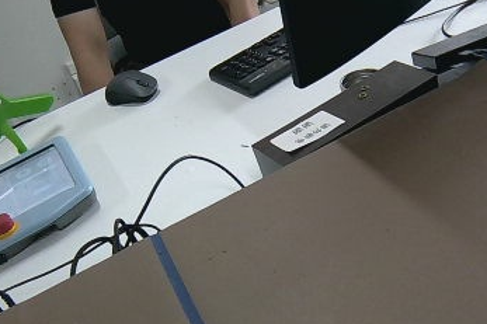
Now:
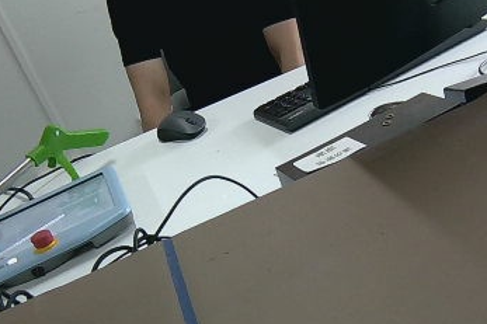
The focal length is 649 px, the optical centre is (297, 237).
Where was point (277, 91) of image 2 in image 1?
[231, 49]
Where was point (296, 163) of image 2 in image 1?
[273, 140]
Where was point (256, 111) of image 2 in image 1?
[211, 71]
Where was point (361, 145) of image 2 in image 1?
[340, 120]
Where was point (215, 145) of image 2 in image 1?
[172, 110]
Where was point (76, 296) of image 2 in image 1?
[66, 302]
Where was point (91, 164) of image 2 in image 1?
[36, 130]
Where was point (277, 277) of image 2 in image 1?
[284, 279]
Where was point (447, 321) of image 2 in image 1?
out of view
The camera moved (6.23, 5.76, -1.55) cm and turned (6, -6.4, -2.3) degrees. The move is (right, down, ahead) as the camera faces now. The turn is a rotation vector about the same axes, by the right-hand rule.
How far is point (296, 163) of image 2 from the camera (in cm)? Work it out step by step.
Same point in image 1: (273, 140)
Lens distortion: small
Without the rotation = (273, 140) rotated by (-6, 6.4, 2.3) degrees = (348, 209)
Disparity in x = 348 − 296 = 52 px
Pixels from centre = 348 − 297 = 51 px
Depth = (focal length × move right − pixels from centre × move ahead) ÷ disparity = (649 × 6.23 − 51 × (-1.55)) ÷ 52 = (4043.27 − (-79.05)) ÷ 52 = 4122.32 ÷ 52 = 79.3 cm
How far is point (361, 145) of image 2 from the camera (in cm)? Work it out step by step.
Same point in image 1: (340, 120)
Lens distortion: small
Without the rotation = (340, 120) rotated by (-6, 6.4, 2.3) degrees = (416, 191)
Disparity in x = 416 − 361 = 55 px
Pixels from centre = 416 − 297 = 119 px
Depth = (focal length × move right − pixels from centre × move ahead) ÷ disparity = (649 × 6.23 − 119 × (-1.55)) ÷ 55 = (4043.27 − (-184.45)) ÷ 55 = 4227.72 ÷ 55 = 76.9 cm
